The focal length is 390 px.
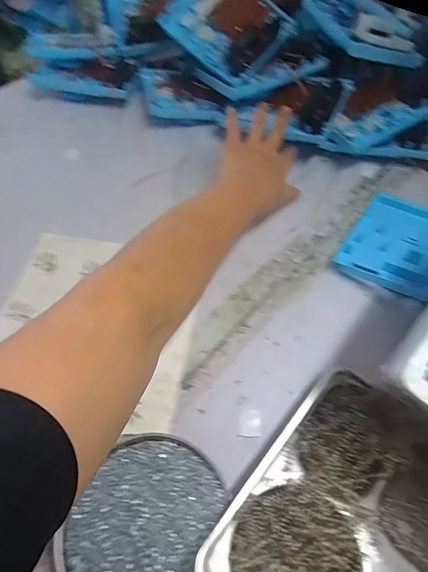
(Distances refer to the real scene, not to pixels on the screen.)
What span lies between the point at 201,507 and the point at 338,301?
264mm

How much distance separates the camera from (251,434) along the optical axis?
0.369 meters

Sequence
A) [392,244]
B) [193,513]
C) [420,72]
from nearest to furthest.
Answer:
[193,513] → [392,244] → [420,72]

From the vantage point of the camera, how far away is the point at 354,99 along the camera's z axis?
1.982 feet

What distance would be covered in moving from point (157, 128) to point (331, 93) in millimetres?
261

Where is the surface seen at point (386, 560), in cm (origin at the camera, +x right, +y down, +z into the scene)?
(12.8, 20.3, 28.6)

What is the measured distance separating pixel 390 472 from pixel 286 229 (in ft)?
0.970

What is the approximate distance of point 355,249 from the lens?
0.490m

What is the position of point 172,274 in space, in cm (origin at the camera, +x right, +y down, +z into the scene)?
(-3.0, -0.8, 28.1)

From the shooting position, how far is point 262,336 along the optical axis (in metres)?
0.431

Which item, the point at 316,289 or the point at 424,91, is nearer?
the point at 316,289

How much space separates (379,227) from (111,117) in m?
0.434

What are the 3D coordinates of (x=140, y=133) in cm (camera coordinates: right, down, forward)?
(-11.3, -23.6, 60.5)

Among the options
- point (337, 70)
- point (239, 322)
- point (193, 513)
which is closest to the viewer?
point (193, 513)

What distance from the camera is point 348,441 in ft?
1.091

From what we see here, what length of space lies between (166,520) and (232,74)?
56.6cm

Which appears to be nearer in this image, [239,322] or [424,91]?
[239,322]

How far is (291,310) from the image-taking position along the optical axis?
45.1 cm

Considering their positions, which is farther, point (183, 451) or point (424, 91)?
point (424, 91)

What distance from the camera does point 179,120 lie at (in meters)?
0.599

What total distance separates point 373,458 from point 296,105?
45.4cm

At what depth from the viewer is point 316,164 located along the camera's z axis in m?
0.570

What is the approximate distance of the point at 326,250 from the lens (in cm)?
49.1
